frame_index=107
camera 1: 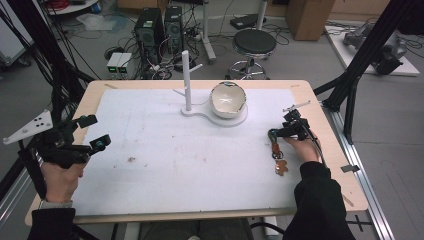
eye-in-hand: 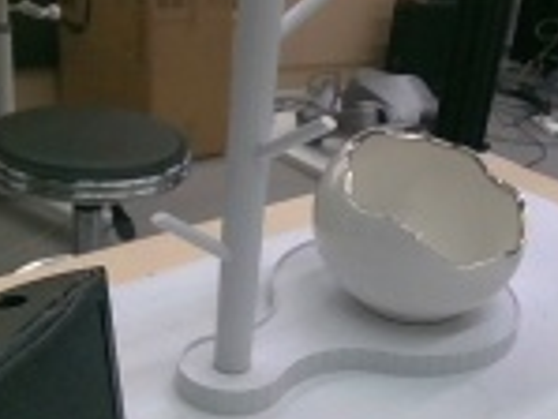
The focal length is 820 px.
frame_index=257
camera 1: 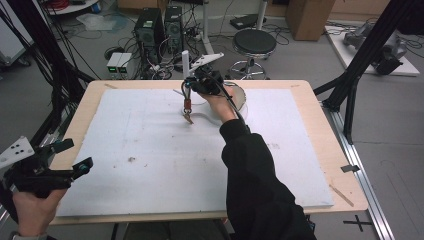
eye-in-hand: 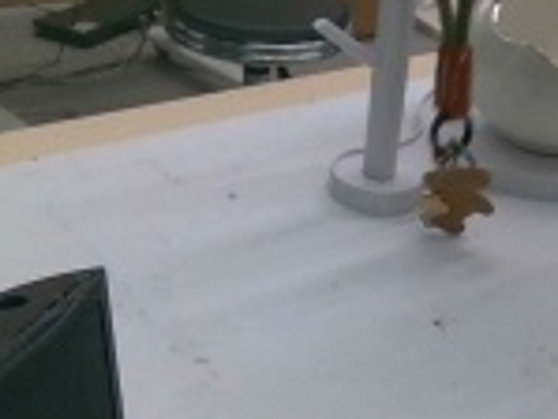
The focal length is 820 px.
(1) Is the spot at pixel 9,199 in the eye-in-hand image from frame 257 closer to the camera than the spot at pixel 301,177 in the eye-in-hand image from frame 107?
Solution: Yes
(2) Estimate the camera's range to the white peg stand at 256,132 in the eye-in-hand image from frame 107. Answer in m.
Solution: 0.39 meters
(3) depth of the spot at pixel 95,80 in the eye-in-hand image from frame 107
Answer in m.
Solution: 2.58 meters
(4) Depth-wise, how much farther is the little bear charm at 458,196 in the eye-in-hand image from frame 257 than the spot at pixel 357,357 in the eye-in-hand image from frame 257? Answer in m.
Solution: 0.07 meters
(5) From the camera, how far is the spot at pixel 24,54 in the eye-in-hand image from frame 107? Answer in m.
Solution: 2.60 meters
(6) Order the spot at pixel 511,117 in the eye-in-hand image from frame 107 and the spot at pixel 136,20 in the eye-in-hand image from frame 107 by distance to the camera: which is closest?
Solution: The spot at pixel 136,20 in the eye-in-hand image from frame 107
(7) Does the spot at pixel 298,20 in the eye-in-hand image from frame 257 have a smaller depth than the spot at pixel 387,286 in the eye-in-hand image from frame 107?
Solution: No
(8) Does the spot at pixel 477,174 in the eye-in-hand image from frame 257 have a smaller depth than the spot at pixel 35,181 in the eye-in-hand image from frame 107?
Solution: Yes
